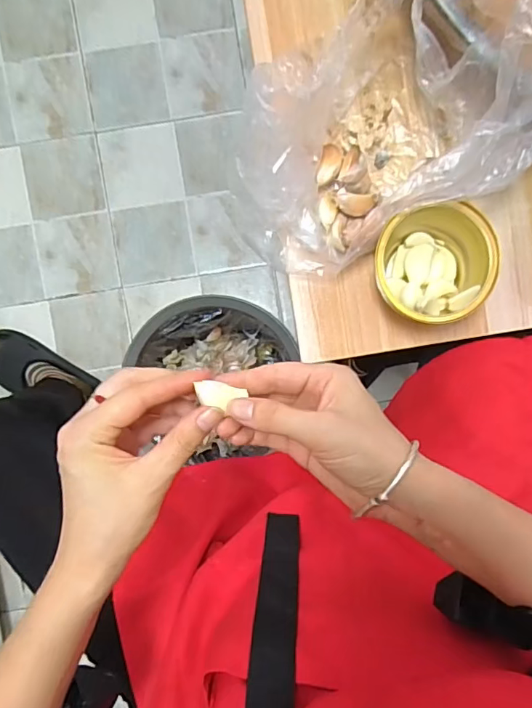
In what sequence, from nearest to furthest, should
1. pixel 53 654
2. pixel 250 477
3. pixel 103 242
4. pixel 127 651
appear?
pixel 53 654 < pixel 127 651 < pixel 250 477 < pixel 103 242

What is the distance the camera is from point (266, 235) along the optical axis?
16.89 inches

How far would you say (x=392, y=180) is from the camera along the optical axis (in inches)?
17.99

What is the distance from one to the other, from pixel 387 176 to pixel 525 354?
20.5 cm

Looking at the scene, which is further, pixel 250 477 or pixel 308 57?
pixel 250 477

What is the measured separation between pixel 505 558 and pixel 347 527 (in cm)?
19.4

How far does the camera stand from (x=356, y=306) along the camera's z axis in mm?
452

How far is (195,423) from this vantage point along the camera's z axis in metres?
0.268

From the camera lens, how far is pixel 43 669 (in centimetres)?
24.5

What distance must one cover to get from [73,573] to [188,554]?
8.95 inches

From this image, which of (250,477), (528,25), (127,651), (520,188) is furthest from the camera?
(250,477)

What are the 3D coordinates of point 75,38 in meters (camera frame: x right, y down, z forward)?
(-0.364, -0.599, 1.067)

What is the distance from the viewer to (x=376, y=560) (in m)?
0.375

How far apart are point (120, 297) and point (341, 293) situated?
25.82 inches

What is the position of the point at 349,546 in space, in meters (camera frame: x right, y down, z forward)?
(0.073, 0.169, 0.405)

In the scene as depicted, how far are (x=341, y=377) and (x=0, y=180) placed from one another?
3.315 ft

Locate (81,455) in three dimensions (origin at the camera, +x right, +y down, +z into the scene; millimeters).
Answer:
(-95, 54, 254)

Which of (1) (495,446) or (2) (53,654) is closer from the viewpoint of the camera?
(2) (53,654)

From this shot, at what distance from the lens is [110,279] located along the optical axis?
1.011 metres

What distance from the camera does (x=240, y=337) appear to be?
0.801 m

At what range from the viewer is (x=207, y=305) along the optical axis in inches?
28.50

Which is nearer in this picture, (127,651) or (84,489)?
(84,489)

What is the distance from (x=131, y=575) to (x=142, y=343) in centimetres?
35.3
